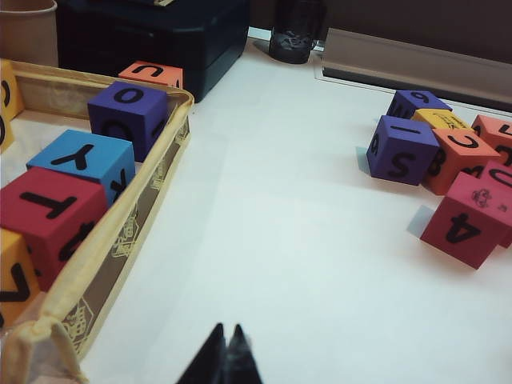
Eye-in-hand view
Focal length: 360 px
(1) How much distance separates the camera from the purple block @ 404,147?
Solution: about 36.2 centimeters
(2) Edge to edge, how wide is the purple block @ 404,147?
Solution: about 6.6 centimeters
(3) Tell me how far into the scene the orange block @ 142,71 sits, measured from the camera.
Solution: about 37.7 centimeters
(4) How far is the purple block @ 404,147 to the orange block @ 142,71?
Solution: about 27.7 centimeters
